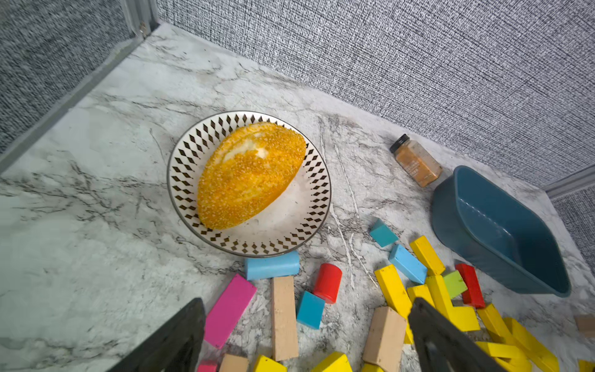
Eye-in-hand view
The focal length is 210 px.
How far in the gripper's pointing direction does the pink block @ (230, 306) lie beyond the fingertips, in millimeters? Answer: 75 millimeters
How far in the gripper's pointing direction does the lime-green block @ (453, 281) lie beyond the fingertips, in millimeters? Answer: 170 millimeters
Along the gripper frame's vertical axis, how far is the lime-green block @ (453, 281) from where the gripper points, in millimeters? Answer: down 181 millimeters
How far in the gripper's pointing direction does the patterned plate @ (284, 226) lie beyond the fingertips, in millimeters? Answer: 162 millimeters
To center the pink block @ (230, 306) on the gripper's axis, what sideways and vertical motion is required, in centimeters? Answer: left 7.5 centimeters and down 10.6 centimeters
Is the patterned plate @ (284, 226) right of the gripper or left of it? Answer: left
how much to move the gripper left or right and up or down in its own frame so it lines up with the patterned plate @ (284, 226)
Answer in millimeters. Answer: left 26 millimeters and down 77 millimeters
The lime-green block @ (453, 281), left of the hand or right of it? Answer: right
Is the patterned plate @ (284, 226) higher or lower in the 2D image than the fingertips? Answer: higher
